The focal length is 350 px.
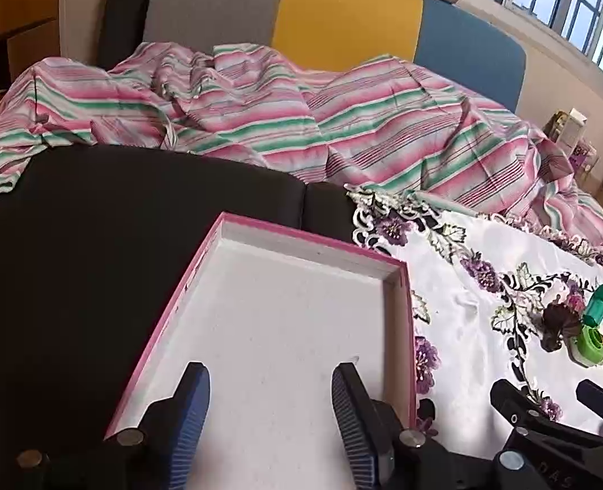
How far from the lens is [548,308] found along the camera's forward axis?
1.206 ft

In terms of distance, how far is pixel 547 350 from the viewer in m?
0.349

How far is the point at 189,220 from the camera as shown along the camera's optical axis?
37.4cm

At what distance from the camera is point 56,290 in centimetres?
26.7

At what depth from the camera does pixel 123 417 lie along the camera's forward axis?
0.179 meters

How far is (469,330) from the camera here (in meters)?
0.338

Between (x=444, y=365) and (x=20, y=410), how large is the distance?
370mm

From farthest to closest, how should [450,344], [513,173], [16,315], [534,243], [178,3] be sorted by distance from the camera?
[178,3], [513,173], [534,243], [450,344], [16,315]

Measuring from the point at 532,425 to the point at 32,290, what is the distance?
403 millimetres

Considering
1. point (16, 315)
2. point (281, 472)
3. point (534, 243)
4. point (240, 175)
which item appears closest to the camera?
point (281, 472)

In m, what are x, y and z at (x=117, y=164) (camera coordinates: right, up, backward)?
(-0.255, 0.119, -0.433)

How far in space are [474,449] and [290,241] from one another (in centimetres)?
26.0

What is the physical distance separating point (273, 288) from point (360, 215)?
0.555 ft

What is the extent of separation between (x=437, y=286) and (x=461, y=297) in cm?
3.3

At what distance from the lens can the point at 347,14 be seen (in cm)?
78.9

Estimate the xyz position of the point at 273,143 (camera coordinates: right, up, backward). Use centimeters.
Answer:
(-4.9, 18.5, -61.5)

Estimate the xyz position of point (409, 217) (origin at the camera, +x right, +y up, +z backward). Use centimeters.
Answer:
(14.8, 3.9, -46.2)

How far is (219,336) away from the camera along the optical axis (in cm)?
26.5

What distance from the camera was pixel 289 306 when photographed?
303 mm

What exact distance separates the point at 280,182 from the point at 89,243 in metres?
0.256

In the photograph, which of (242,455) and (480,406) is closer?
(242,455)

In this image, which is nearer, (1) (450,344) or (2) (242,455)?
(2) (242,455)

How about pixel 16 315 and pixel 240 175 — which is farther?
pixel 240 175
